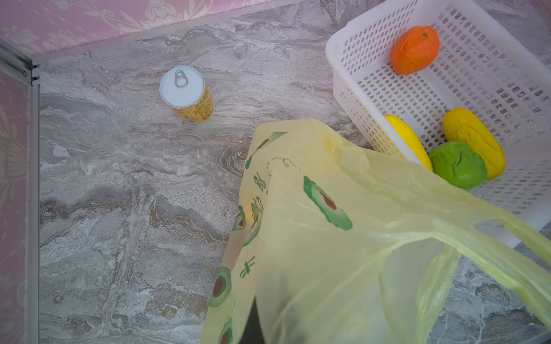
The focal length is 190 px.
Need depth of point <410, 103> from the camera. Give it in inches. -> 15.2 in
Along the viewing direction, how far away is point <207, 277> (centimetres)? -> 31.1 cm
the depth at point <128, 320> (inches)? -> 11.6 in
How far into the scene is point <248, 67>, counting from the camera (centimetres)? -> 40.7 cm
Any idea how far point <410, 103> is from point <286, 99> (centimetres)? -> 24.8 cm
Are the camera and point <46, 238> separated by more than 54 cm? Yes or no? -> no
